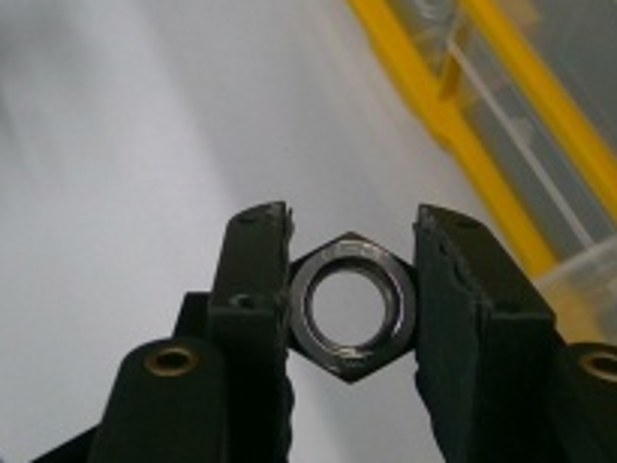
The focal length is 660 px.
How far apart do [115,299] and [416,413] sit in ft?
0.55

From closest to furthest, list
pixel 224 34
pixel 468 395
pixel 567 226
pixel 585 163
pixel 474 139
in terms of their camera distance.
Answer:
1. pixel 468 395
2. pixel 585 163
3. pixel 567 226
4. pixel 474 139
5. pixel 224 34

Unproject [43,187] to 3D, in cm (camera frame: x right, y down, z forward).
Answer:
(-15.6, -2.6, 37.8)

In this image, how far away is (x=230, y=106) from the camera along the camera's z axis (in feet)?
1.26

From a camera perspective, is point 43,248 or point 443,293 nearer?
point 443,293

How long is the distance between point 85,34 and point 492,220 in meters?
0.28

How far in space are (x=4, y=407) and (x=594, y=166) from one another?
30.2 cm

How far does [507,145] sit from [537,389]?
249 mm

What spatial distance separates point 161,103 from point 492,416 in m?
0.35

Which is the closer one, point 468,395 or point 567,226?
point 468,395

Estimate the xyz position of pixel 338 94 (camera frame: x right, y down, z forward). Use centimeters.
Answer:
(1.7, -8.0, 38.2)

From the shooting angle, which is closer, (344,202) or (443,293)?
(443,293)

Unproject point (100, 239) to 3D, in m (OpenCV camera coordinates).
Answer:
(-0.117, 0.004, 0.365)

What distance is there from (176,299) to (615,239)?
0.827 feet

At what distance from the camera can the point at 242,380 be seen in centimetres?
7.5

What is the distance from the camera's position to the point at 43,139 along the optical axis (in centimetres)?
38.9

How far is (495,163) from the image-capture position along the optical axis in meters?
0.33

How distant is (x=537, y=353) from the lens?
73mm

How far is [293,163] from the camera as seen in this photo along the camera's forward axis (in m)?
0.37

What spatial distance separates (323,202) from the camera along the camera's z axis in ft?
1.18

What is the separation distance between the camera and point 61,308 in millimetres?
353

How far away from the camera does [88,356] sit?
343 mm

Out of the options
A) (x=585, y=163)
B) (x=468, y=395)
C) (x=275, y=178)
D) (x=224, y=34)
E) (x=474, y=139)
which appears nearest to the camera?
(x=468, y=395)
